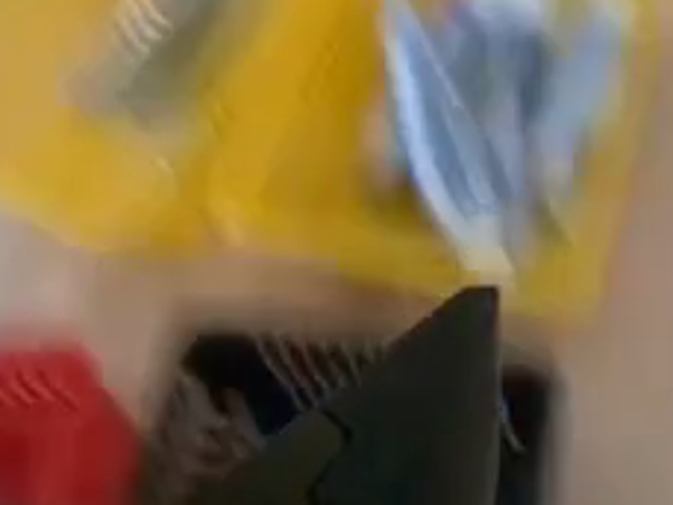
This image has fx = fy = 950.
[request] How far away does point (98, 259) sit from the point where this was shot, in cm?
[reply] 37.2 cm.
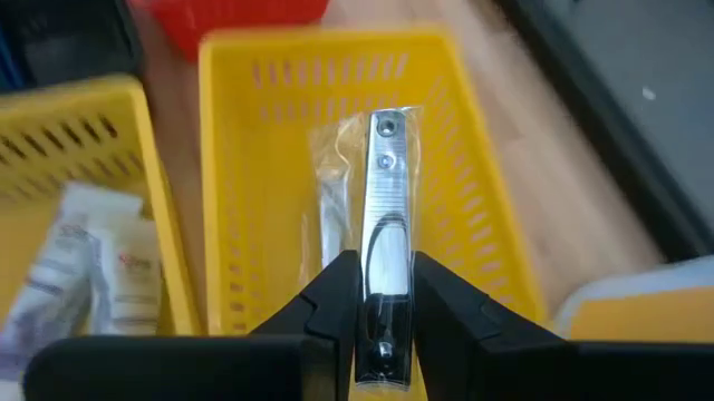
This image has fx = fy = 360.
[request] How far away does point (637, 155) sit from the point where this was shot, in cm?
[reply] 20.7 cm.
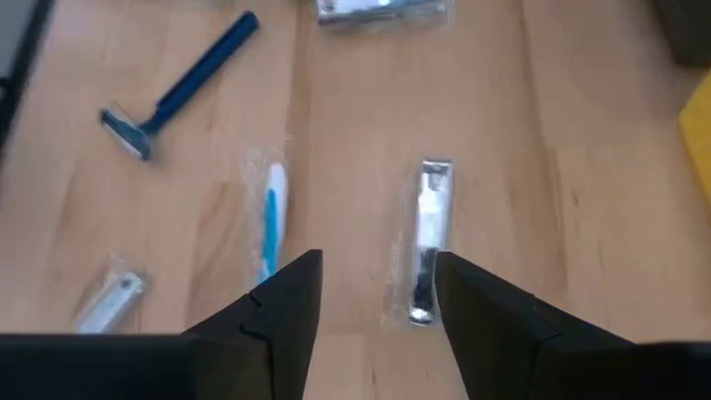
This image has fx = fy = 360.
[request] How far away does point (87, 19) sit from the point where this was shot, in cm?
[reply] 26.2 cm.
